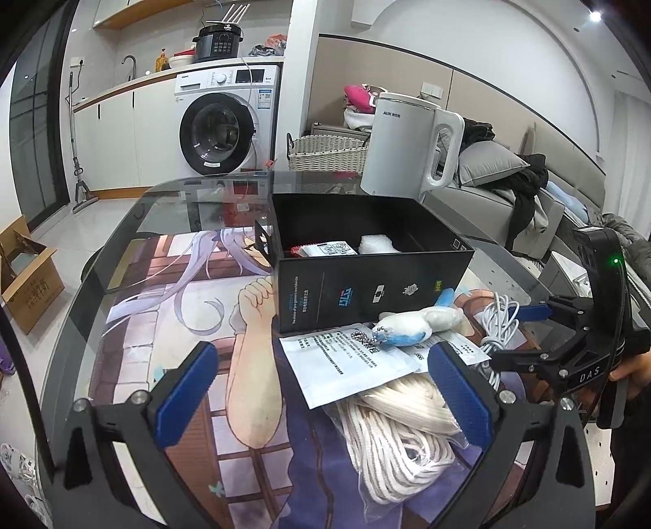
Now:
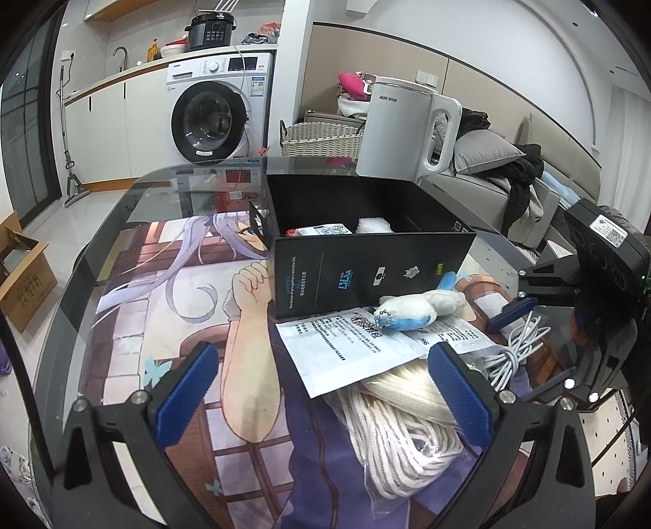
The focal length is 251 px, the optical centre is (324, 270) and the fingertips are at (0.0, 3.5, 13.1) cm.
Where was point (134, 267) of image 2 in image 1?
[144, 279]
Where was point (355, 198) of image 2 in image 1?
[358, 216]
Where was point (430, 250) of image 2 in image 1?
[429, 268]
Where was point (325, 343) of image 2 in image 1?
[325, 358]
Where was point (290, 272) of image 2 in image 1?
[293, 290]
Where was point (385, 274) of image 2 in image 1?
[384, 292]
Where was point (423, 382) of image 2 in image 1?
[417, 395]
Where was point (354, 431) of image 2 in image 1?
[351, 439]
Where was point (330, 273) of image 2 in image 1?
[331, 291]
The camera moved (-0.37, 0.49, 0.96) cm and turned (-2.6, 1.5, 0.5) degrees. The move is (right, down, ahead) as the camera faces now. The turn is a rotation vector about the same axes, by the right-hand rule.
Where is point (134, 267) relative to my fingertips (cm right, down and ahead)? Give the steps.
In image 1: (144, 279)
Lens distortion: too large to triangulate
Estimated depth ≈ 20.9 cm
Right of the camera ≈ -20.0 cm
Down from the camera ≈ -0.4 cm
From the fingertips = (right, down, depth) - fingertips = (-20.0, -0.4, 20.9) - (0.0, 3.5, 13.1) = (-20.0, -3.9, 7.8) cm
Between the fingers? no
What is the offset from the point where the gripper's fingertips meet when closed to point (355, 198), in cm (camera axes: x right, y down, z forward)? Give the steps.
In image 1: (358, 216)
Lens distortion: small
Corrected for the turn = (358, 216) rotated by (2.6, -1.5, -0.5) degrees = (351, 204)
Disparity in y = 204 - 198 = 6 px, too small to triangulate
Estimated depth ≈ 27.2 cm
Right of the camera ≈ 3.5 cm
Down from the camera ≈ -8.1 cm
From the fingertips = (right, down, depth) - fingertips = (3.5, -8.1, 27.2) - (0.0, 3.5, 13.1) = (3.5, -11.6, 14.1) cm
Between the fingers? no
